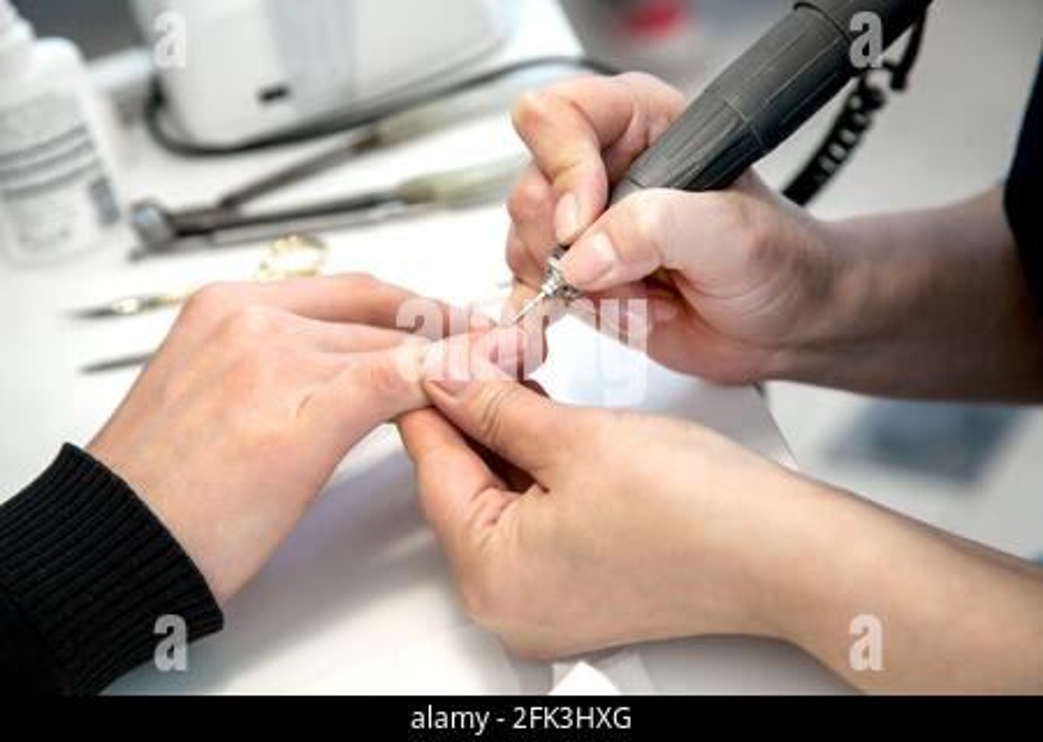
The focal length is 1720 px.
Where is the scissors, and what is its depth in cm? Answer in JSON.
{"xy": [270, 270], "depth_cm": 61.6}
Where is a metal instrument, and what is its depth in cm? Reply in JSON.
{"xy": [316, 214], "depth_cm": 63.8}
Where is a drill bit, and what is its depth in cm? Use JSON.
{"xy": [550, 288], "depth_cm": 52.7}
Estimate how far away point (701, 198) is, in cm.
51.3
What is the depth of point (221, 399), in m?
0.530
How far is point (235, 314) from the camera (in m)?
0.548
